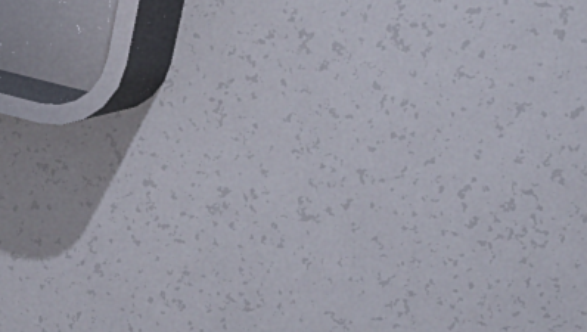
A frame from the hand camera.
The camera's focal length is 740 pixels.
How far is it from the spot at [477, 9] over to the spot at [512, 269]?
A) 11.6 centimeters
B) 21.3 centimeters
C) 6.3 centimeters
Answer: A)
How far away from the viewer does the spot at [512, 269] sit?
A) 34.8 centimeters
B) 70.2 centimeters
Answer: A)
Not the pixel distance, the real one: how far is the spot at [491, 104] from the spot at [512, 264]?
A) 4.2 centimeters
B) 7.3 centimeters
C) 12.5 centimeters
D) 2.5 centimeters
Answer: B)
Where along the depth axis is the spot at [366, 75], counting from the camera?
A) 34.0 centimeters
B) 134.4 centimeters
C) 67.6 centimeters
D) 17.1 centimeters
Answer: A)
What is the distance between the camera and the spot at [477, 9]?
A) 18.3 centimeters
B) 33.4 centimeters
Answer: B)
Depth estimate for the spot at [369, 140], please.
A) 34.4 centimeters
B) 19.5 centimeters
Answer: A)
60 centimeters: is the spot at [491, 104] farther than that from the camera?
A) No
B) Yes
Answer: A)
